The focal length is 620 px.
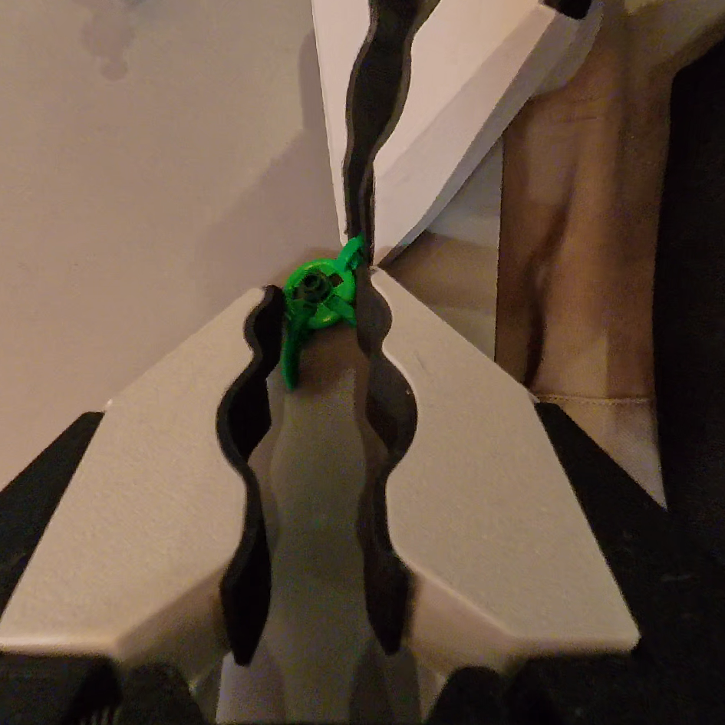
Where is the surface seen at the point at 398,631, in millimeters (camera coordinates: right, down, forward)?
(4, 33, 76)

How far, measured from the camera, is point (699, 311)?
15.5cm

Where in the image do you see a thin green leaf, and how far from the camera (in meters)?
(349,255), 0.147 meters

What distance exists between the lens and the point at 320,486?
146 mm

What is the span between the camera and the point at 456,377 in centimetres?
10.3

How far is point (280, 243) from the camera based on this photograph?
158 mm

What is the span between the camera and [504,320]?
16.2 cm

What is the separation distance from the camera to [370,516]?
0.477 feet

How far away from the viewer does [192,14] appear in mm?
170

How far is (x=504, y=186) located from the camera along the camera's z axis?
0.168m
